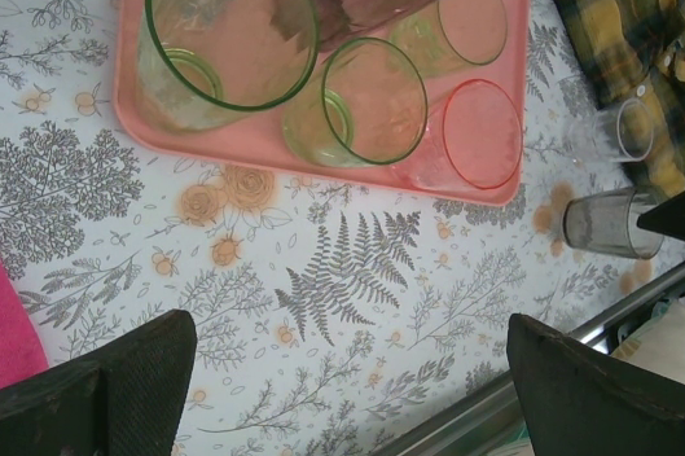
How far does the camera sit from the tray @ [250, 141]? 382mm, roughly.
For the next grasp on the tray, shift left or shift right? For the tray, it's left.
